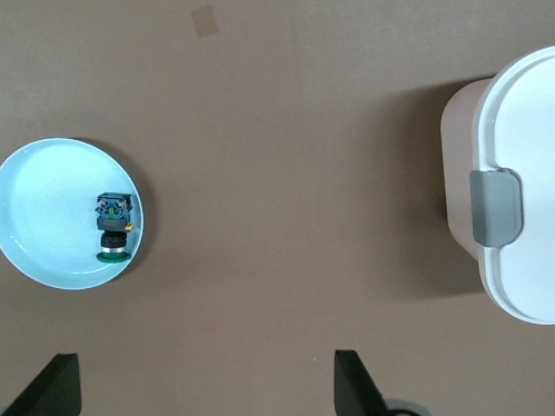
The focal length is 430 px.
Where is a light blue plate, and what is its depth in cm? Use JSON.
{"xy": [45, 191], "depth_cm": 52.0}
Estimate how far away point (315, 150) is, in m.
0.499
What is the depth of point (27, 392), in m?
0.122
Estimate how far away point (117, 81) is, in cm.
49.1
